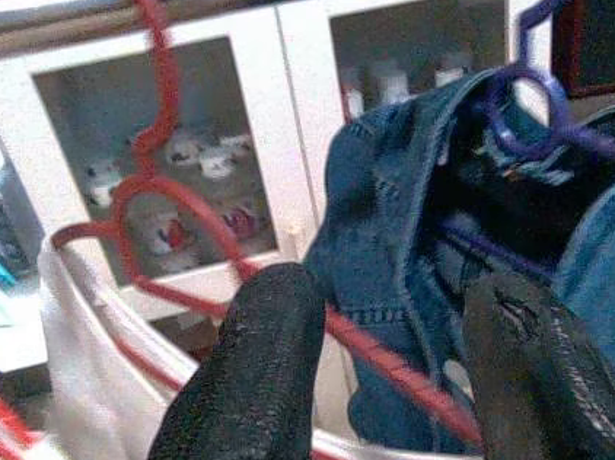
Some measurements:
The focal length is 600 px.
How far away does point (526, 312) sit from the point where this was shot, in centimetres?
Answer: about 7.8 centimetres
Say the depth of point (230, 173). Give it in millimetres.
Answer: about 923 millimetres
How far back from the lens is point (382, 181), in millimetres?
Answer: about 298 millimetres
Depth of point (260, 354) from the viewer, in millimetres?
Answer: about 72 millimetres
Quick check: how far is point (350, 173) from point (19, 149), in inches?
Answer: about 24.6 inches
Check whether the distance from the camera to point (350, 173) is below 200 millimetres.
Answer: no
